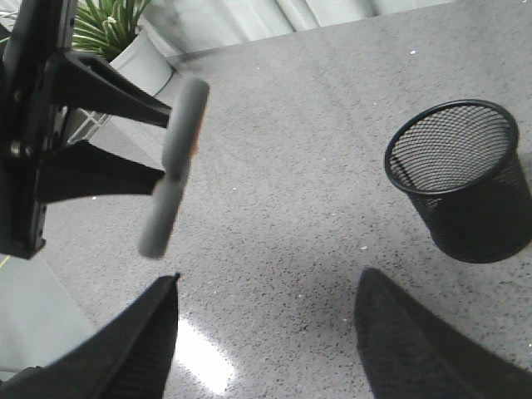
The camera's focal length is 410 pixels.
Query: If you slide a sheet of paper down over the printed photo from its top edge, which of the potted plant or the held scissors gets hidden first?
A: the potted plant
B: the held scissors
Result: A: the potted plant
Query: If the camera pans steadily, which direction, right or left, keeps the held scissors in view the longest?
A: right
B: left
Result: B: left
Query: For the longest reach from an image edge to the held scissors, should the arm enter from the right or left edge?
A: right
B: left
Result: A: right
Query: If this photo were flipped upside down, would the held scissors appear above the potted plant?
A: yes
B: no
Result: A: yes
